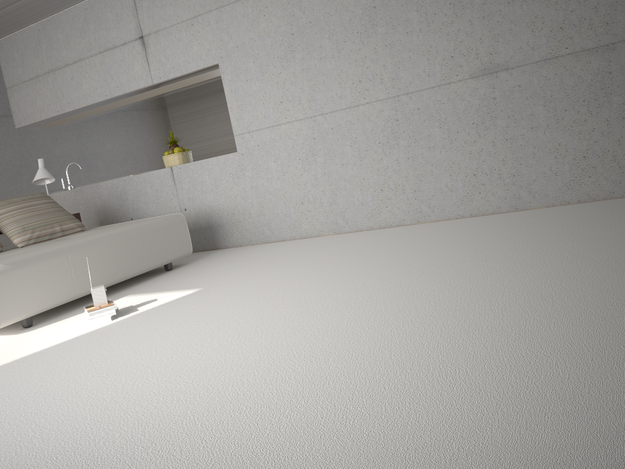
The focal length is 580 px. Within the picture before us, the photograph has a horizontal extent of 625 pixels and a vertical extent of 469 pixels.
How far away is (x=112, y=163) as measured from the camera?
33.7ft

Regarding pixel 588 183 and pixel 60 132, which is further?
pixel 60 132

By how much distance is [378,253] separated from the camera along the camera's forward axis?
14.5ft

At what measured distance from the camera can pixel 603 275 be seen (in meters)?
2.76

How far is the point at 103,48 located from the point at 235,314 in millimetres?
4635

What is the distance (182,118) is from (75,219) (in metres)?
5.77

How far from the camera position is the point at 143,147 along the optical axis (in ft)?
36.0

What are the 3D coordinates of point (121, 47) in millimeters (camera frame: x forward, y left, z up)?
(6592, 2208, 2150)

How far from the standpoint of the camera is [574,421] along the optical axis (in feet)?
5.24

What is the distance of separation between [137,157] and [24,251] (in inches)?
236

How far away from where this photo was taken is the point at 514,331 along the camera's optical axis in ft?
7.59

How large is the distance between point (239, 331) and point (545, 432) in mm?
1837

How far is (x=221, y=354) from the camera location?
9.14 feet

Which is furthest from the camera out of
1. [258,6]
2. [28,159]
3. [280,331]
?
[28,159]

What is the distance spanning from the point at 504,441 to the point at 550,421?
0.50ft

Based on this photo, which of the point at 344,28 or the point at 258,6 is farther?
the point at 258,6

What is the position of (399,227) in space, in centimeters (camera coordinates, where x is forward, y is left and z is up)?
(540, -80, 6)

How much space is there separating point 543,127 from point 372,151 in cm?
151

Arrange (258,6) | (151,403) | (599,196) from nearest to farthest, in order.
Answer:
(151,403)
(599,196)
(258,6)

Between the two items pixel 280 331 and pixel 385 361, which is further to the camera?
pixel 280 331

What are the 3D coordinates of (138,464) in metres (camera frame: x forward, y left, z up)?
(1.88, 0.54, -0.71)

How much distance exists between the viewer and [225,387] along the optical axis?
237 cm

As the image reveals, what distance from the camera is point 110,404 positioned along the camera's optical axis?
2449 millimetres
